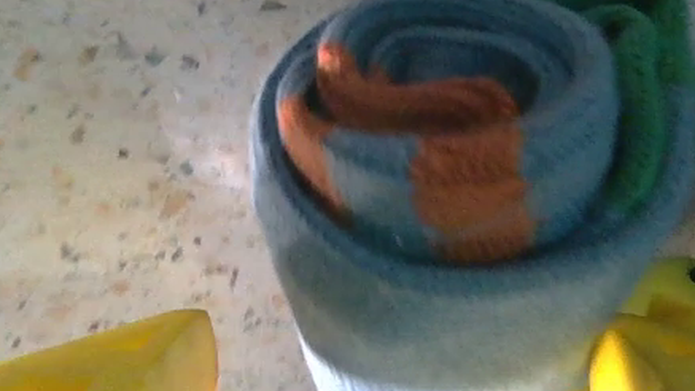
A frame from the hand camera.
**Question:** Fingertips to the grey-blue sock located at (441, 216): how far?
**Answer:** 3.0 cm

